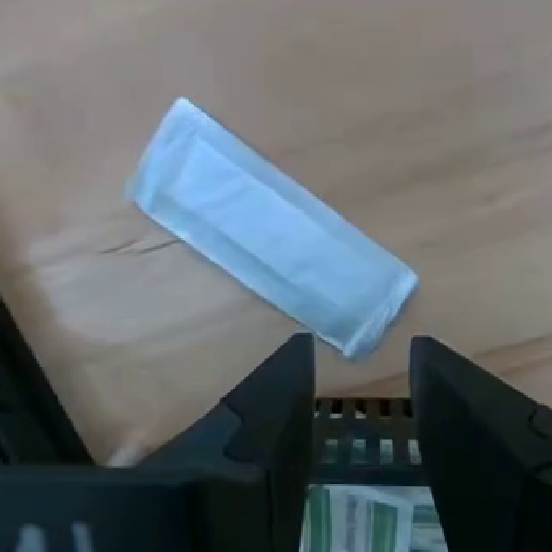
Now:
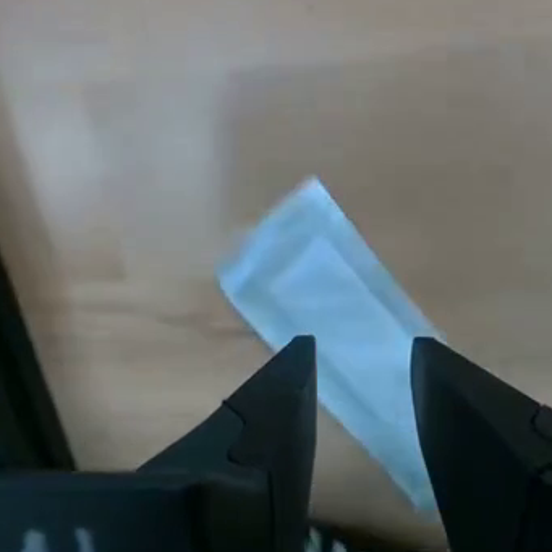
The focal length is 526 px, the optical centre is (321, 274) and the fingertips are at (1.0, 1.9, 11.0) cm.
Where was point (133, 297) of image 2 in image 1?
[77, 240]
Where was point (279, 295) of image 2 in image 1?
[182, 198]
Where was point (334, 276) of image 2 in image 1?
[219, 169]
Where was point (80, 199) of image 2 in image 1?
[0, 150]
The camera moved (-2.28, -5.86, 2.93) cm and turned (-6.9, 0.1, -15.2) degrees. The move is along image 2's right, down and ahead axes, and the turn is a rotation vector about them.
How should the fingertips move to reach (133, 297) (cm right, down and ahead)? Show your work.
In image 1: (77, 240)
Lens distortion: small
Without the rotation = (77, 240) rotated by (6.9, -0.1, 15.2) degrees = (97, 111)
Shift in y = 111 - 297 = -186 px
Pixels from centre = 111 - 274 = -163 px
Depth = (focal length · move down - pixels from centre · move ahead) / shift = (526 · (-5.86) - (-163) · 2.93) / (-186) = (-3082.36 - (-477.59)) / (-186) = -2604.77 / (-186) = 14.0 cm
Right of the camera = (x - centre x) · depth / focal length = (133 - 321) · 14.0 / 526 = -5.0 cm
Down from the camera = (y - centre y) · depth / focal length = (297 - 274) · 14.0 / 526 = 0.6 cm
Offset = (right, down, depth) - fingertips = (-5.0, 0.6, 14.0) - (1.0, 1.9, 11.0) = (-6.0, -1.3, 3.0) cm
Would the fingertips close on that exact spot? no
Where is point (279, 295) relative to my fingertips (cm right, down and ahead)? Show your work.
In image 1: (182, 198)
Lens distortion: small
Without the rotation = (182, 198) rotated by (6.9, -0.1, 15.2) degrees = (211, 97)
Shift in y = 97 - 295 = -198 px
Pixels from centre = 97 - 274 = -177 px
Depth = (focal length · move down - pixels from centre · move ahead) / shift = (526 · (-5.86) - (-177) · 2.93) / (-198) = (-3082.36 - (-518.61)) / (-198) = -2563.75 / (-198) = 12.9 cm
Right of the camera = (x - centre x) · depth / focal length = (279 - 321) · 12.9 / 526 = -1.0 cm
Down from the camera = (y - centre y) · depth / focal length = (295 - 274) · 12.9 / 526 = 0.5 cm
Offset = (right, down, depth) - fingertips = (-1.0, 0.5, 12.9) - (1.0, 1.9, 11.0) = (-2.0, -1.4, 1.9) cm
Would the fingertips close on that exact spot? no
